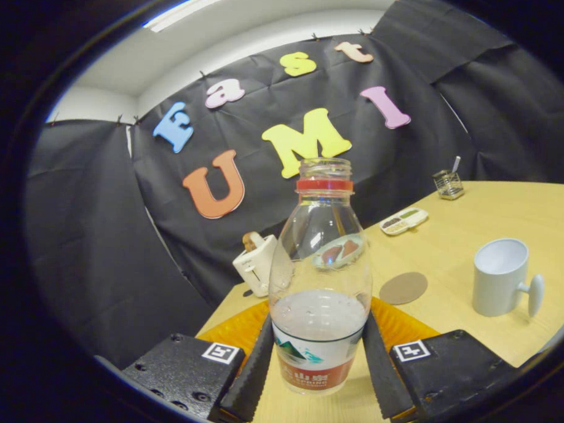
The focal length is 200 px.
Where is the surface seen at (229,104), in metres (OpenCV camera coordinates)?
(-0.315, -0.665, 0.927)

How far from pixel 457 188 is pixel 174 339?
84.9 centimetres

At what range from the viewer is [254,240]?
2.125ft

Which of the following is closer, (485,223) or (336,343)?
(336,343)

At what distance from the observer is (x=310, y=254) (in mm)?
91

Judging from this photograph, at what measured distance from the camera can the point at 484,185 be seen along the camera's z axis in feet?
1.711

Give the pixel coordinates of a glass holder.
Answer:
(449, 184)

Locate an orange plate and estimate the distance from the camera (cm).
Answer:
(409, 327), 7.5 cm

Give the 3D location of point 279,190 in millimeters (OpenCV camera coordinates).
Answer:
(-12, -101, 863)

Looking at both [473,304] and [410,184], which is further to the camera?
[410,184]

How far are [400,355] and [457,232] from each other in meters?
0.499

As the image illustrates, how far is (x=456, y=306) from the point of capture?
0.587 feet

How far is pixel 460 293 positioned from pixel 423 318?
0.082 meters

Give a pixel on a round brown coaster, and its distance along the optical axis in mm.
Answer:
(403, 288), 295 mm

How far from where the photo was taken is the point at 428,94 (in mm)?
725

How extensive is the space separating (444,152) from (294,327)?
3.670 ft

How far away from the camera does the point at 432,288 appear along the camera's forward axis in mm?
249

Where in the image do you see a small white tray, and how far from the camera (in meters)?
(403,221), 0.585 meters

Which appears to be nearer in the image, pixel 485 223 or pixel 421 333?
pixel 421 333

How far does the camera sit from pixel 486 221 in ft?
1.044

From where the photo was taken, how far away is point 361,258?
3.61 inches

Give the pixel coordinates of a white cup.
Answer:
(498, 277)

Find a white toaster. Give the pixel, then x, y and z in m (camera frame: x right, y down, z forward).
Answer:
(256,262), at (-0.077, 0.164, 0.559)
